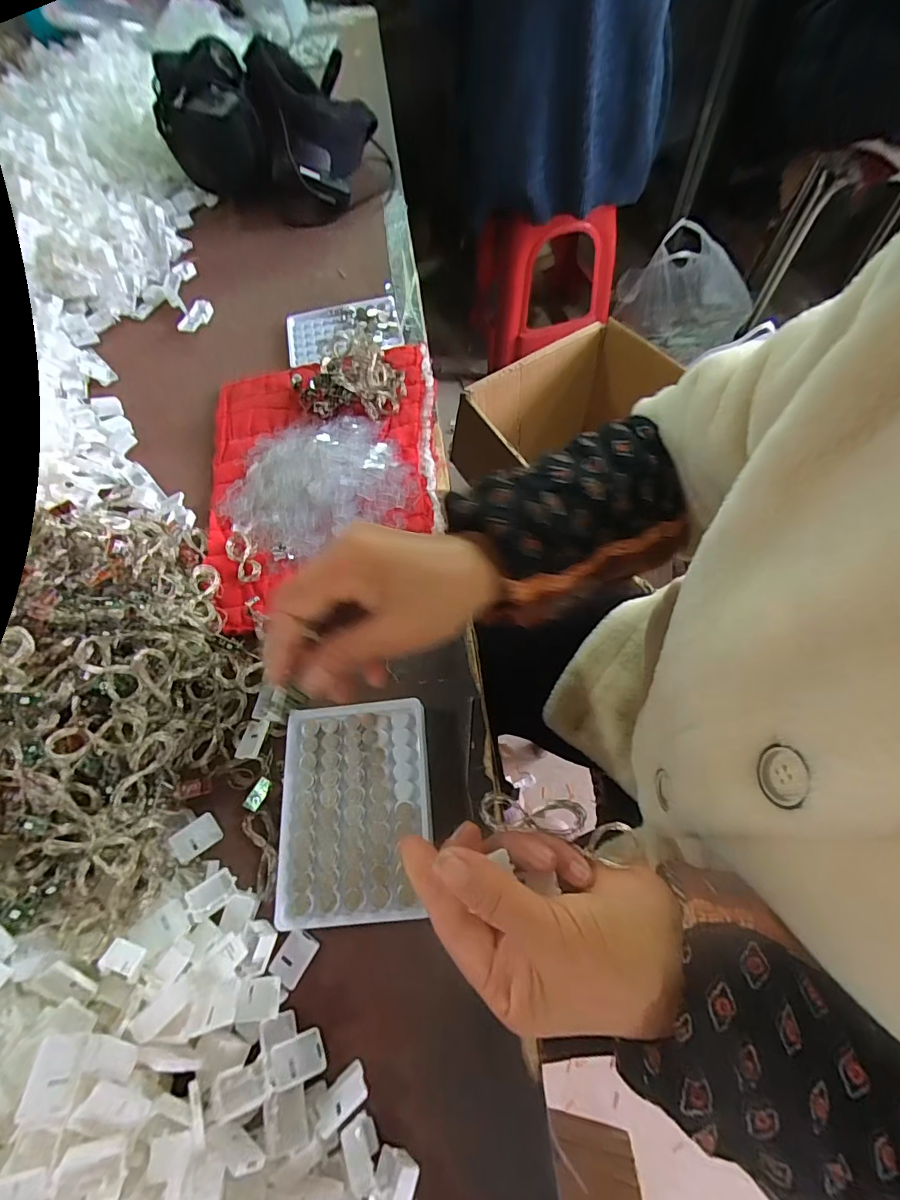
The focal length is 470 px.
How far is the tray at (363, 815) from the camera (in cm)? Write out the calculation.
Opposite edges: (354, 704), (354, 925)
Real span ≈ 14.4 cm
Apparent span = 925 - 704 = 221 px
Distance from the camera = focal length × real span / apparent span = 470 × 14.4 / 221 = 30.6 cm
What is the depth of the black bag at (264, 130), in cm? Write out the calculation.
Opposite edges: (156, 128), (377, 128)
Real span ≈ 32.0 cm
Apparent span = 377 - 156 = 221 px
Distance from the camera = focal length × real span / apparent span = 470 × 32.0 / 221 = 68.1 cm
